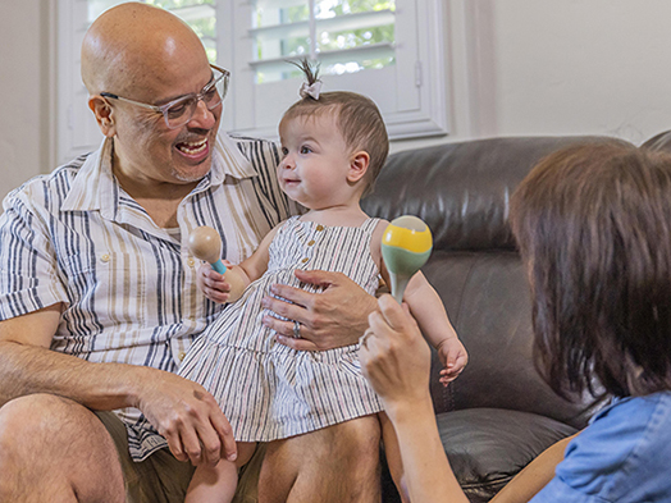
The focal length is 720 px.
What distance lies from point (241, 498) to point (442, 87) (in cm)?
155

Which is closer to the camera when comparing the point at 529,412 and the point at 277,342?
the point at 277,342

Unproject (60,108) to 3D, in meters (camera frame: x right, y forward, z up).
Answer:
(-1.14, 2.99, 0.59)

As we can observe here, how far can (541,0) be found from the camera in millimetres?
2296

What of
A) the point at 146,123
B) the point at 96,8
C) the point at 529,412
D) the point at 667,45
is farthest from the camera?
the point at 96,8

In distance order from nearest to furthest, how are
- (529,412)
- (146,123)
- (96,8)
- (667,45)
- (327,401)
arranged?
1. (327,401)
2. (146,123)
3. (529,412)
4. (667,45)
5. (96,8)

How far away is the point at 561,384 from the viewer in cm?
76

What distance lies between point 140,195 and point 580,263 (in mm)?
1036

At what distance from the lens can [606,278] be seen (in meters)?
0.69

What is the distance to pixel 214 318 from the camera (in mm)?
1405

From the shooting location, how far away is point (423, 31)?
2.38 m

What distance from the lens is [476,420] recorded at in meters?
1.43

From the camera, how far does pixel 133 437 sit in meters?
1.30

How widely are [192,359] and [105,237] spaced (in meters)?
0.34

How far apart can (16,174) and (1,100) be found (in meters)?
0.33

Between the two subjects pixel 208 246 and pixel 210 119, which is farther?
pixel 210 119

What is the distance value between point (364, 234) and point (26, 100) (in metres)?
2.27

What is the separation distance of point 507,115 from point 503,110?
22mm

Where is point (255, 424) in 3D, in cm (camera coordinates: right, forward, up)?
(-13, 116, -28)

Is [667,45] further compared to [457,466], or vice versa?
[667,45]

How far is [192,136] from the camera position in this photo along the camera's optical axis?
1.43m

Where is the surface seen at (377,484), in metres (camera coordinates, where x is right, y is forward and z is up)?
(0.06, 1.10, -0.36)

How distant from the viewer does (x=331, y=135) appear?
4.44 ft
